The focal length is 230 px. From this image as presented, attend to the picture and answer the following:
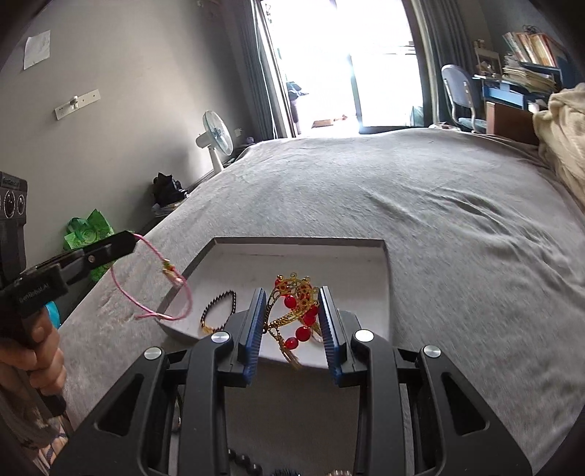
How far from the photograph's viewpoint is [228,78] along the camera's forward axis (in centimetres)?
192.1

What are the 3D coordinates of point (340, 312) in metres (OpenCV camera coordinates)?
(0.023, 0.032, 0.095)

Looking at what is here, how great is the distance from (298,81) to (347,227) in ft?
9.55

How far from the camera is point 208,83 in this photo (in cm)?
169.6

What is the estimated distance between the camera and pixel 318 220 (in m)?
0.44

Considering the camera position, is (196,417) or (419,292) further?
(419,292)

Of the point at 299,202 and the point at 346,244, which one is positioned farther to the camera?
the point at 299,202

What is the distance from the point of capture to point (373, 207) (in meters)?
0.44

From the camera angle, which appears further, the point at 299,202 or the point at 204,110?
the point at 204,110

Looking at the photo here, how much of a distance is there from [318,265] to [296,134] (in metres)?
2.70

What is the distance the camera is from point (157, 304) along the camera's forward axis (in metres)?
0.33

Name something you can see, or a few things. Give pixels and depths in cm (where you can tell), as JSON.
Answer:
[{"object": "dark bead bracelet", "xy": [219, 311]}, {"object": "fan", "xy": [216, 137], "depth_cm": 156.8}, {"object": "shallow grey tray", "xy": [384, 278]}]

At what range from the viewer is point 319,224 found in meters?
0.43

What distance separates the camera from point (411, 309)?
0.788 feet

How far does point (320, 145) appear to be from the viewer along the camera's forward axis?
83.4 cm

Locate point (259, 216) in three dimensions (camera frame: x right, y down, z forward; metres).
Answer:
(-0.067, -0.052, 0.491)

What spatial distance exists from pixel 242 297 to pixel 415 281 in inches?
9.69

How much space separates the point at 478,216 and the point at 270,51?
2.69 m
